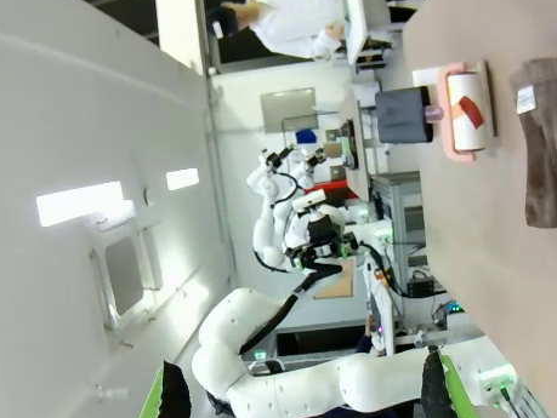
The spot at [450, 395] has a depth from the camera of 0.10 meters.
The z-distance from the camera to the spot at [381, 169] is 3.19 meters.
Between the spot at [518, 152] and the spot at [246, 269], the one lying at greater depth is the spot at [246, 269].
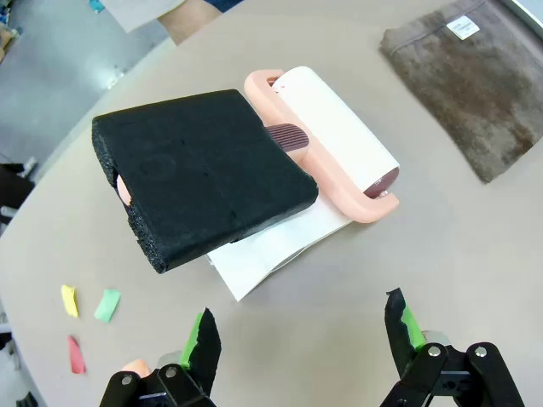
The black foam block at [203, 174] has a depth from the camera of 0.13 meters.
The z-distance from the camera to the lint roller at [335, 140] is 0.19 meters.
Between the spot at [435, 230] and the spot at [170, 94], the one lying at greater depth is the spot at [170, 94].
